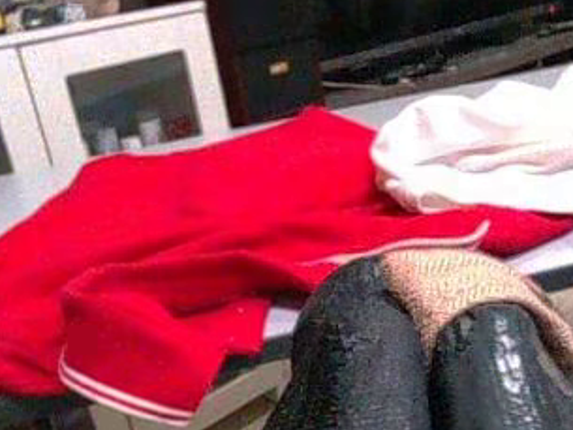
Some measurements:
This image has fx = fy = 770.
Prompt: I need to know if pixel column 380, row 322 is closer than 55 millimetres to the camera.
Response: no

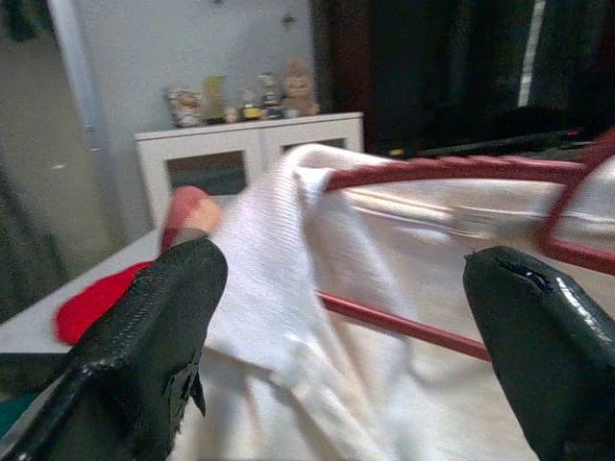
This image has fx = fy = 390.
Prompt: I need to know if pixel column 351, row 252 is closer than 300 millimetres to the camera.
Response: yes

